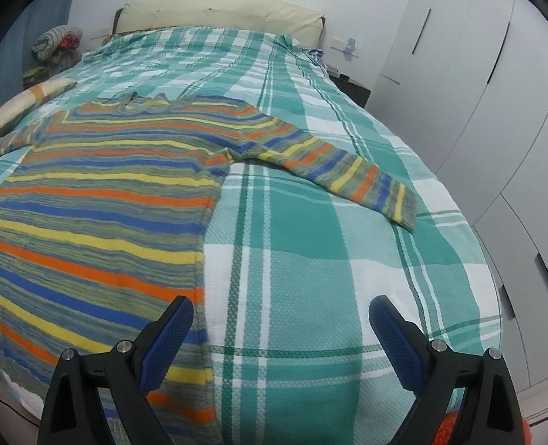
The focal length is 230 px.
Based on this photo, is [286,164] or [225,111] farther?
[225,111]

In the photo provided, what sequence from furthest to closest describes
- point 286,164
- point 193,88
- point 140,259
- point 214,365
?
1. point 193,88
2. point 286,164
3. point 140,259
4. point 214,365

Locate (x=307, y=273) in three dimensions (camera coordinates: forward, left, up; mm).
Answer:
(174, -26, -40)

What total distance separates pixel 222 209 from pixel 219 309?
0.293 feet

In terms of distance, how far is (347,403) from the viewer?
0.117m

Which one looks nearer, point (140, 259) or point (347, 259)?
point (140, 259)

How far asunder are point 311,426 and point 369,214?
216 millimetres

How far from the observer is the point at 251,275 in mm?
162

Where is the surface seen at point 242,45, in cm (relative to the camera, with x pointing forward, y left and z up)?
(108.9, 20.4, 110.0)

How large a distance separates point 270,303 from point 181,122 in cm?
28.5

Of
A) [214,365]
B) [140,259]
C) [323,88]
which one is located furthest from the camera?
[323,88]

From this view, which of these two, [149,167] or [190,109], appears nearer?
[149,167]

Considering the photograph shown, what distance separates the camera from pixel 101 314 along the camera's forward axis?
11.2 centimetres

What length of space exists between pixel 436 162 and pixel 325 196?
1.171 m

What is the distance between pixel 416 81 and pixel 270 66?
1.026 metres

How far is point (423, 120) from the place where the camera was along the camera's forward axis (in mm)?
1088

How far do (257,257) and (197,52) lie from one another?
1.391 meters

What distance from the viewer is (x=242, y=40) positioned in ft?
3.555

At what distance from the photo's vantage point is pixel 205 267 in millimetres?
157

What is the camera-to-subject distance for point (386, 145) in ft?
1.258

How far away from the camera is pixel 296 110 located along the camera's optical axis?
426 millimetres

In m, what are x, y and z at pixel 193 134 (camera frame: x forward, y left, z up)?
(0.273, 0.107, 0.117)

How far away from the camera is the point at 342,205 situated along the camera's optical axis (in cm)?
23.9
